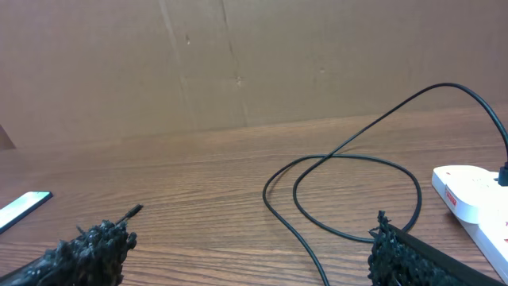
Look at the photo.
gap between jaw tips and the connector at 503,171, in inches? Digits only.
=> 11.5
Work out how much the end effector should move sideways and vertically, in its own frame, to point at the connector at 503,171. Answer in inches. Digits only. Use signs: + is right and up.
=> 9.7, -2.3
